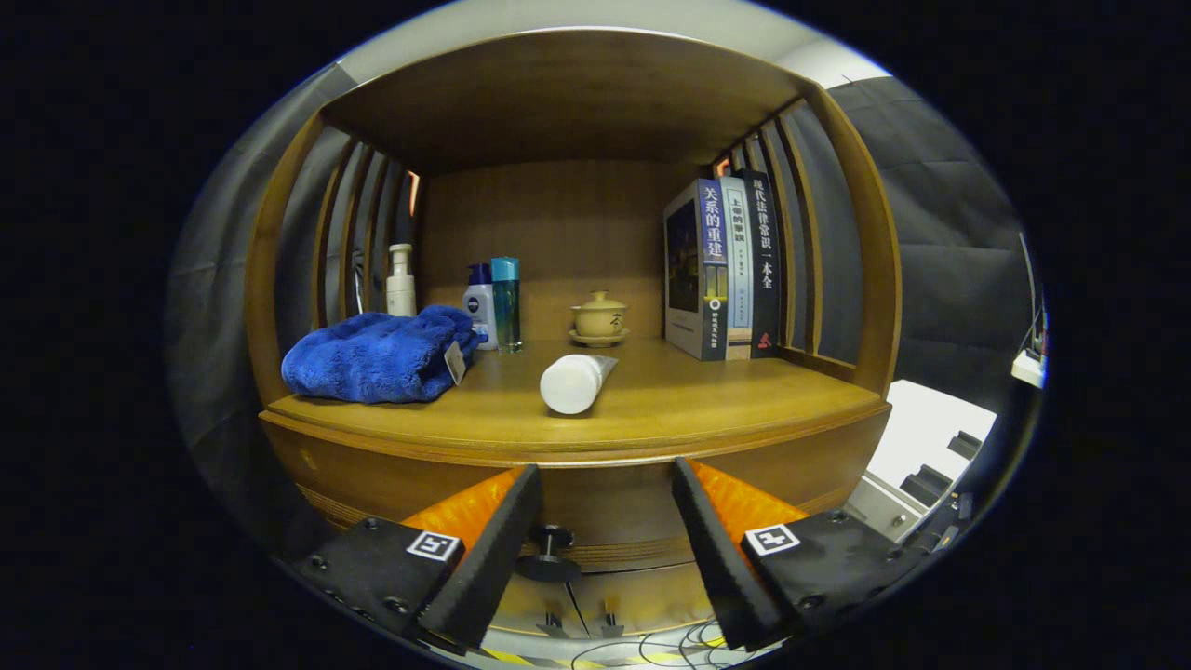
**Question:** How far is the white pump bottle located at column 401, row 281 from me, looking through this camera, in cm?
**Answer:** about 38 centimeters

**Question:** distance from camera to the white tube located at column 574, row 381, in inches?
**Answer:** about 7 inches

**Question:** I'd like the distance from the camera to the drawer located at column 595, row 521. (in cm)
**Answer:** about 15 centimeters

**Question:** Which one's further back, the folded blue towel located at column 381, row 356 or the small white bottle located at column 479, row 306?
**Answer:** the small white bottle

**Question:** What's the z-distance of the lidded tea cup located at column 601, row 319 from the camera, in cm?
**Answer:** about 43 centimeters

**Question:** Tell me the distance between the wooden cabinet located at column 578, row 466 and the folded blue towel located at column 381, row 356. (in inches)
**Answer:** about 7 inches

